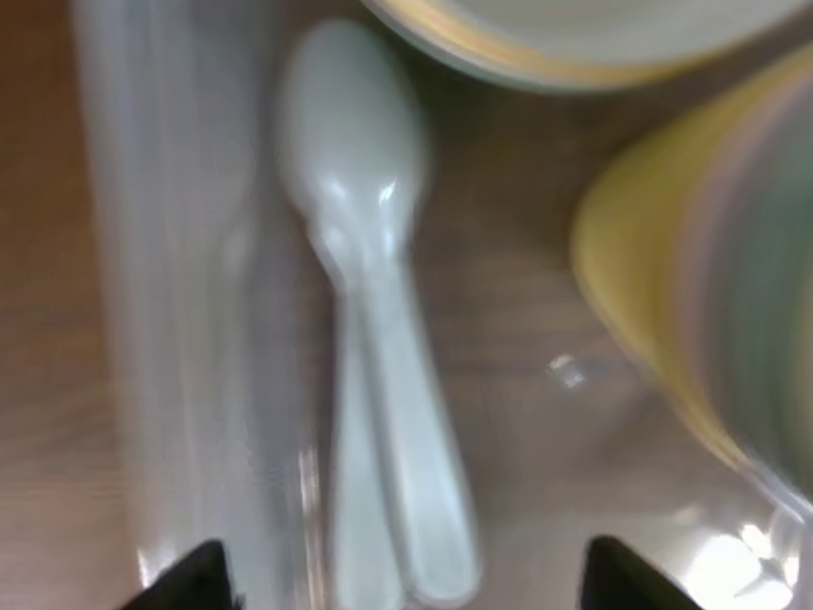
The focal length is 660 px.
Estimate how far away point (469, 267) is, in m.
0.191
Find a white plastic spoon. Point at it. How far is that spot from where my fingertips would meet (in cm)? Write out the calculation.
Where the fingertips would meet: at (410, 574), depth ≈ 9.5 cm
White plastic spoon: at (354, 120), depth ≈ 17.9 cm
Forward = object depth − fingertip depth = 17.9 − 9.5 = 8.4 cm
Right of the fingertips ≈ -1.6 cm
Down from the fingertips ≈ -9.4 cm
Total distance = √(forward² + right² + down²) = √(8.4² + (-1.6)² + (-9.4)²) = 12.7 cm
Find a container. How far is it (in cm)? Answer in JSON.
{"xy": [586, 461], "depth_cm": 20.4}
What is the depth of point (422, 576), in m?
0.208
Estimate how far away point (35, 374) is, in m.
0.190
